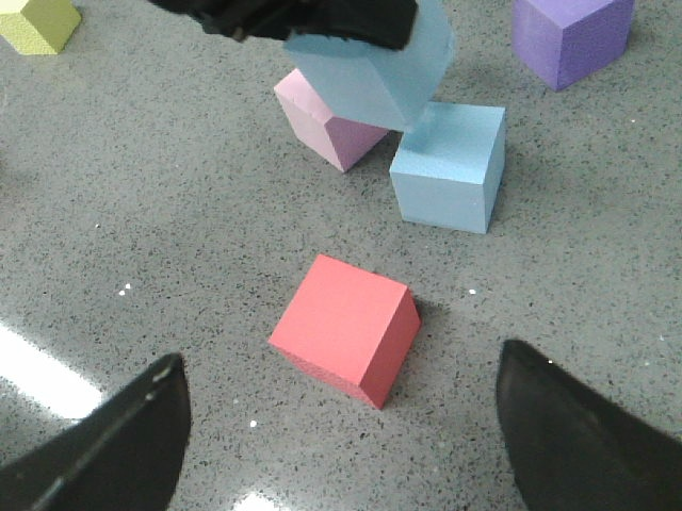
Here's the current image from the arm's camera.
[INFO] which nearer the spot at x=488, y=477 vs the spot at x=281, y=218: The spot at x=488, y=477.
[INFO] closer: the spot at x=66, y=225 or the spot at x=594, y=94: The spot at x=594, y=94.
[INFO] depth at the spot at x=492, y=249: 35.6 centimeters.
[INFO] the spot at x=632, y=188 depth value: 35.2 centimeters.
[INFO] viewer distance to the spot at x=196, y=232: 43.1 centimeters.
